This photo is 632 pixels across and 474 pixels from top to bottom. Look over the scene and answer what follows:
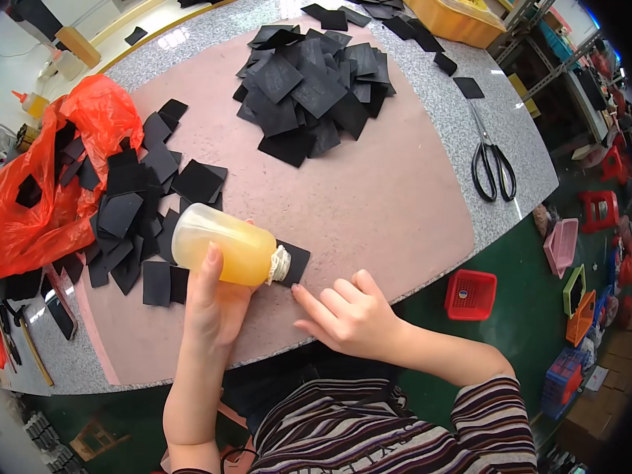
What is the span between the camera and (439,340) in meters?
0.270

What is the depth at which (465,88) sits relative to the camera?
342mm

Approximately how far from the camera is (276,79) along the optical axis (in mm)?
263

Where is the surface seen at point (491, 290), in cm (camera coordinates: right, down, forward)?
(93.1, 27.1, 100.3)

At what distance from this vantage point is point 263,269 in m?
0.216

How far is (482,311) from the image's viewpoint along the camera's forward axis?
3.244ft

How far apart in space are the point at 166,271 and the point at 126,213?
10.1 centimetres

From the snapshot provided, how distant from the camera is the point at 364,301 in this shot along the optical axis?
261 mm

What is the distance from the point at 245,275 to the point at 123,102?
343 mm

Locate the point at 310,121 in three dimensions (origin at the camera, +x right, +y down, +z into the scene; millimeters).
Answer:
(-5, -152, 292)

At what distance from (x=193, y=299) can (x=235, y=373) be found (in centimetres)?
32.9

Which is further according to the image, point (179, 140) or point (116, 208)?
point (179, 140)

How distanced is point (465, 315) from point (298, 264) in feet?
3.457

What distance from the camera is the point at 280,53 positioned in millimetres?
255

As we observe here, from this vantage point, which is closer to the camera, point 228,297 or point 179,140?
point 228,297

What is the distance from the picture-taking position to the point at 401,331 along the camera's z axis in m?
0.267

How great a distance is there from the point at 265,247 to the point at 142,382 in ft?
1.122

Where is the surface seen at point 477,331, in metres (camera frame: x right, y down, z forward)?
(1.056, 0.591, 1.219)

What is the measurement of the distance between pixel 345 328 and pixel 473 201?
286mm

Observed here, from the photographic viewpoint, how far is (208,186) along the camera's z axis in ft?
0.969
